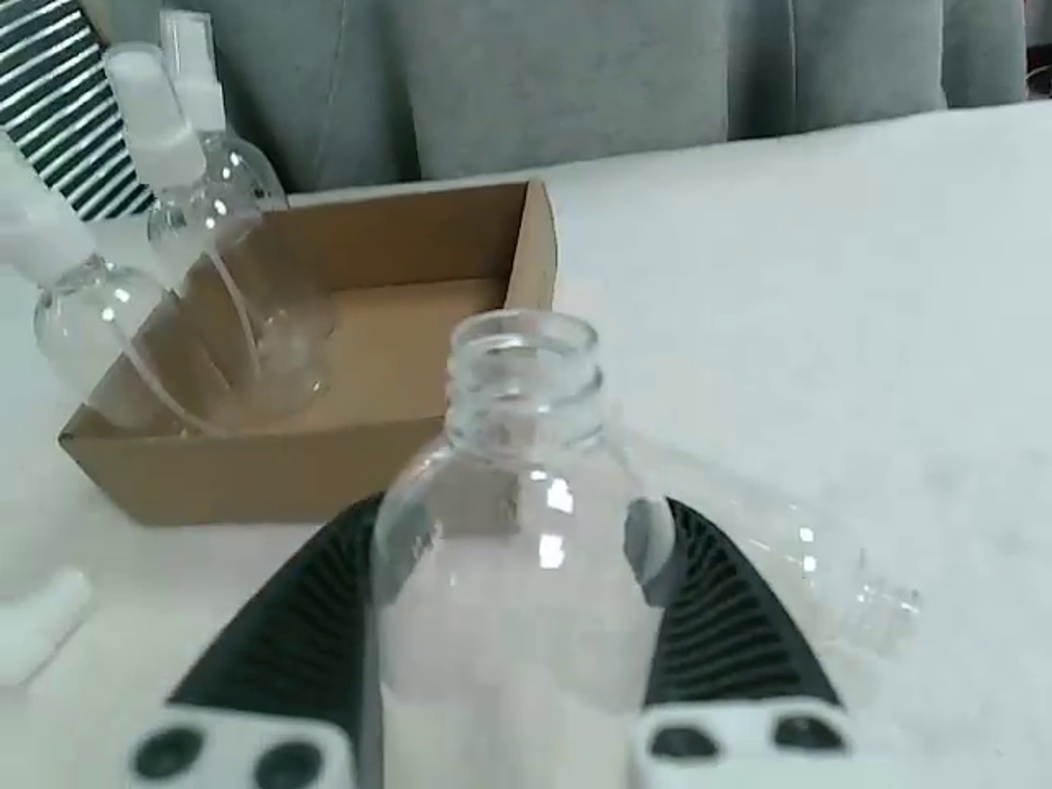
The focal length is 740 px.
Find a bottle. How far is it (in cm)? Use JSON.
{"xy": [484, 609], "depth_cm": 11.0}
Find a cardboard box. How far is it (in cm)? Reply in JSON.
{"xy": [411, 263], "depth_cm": 36.0}
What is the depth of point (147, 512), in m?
0.268
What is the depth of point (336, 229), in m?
0.348
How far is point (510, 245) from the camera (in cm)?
34.7
